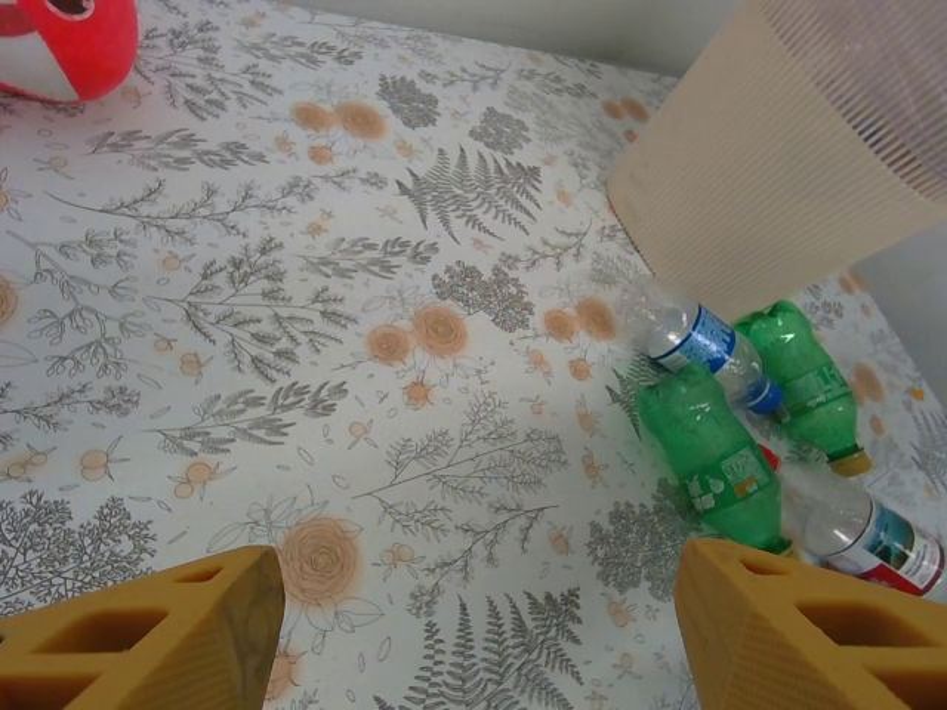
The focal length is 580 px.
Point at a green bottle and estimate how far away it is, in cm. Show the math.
Pixel: (820, 403)
Edges: (782, 405), (842, 376)
Size in pixels = sqrt((842 - 782)**2 + (405 - 376)**2) = 67 px
True size ~ 5.4 cm
Distance from the camera = focal length * true size / size in pixels = 580 * 5.4 / 67 = 46.7 cm
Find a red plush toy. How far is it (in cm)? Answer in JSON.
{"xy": [67, 51], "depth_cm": 31.4}
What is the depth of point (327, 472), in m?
0.332
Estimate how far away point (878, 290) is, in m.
0.834
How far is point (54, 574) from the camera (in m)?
0.258
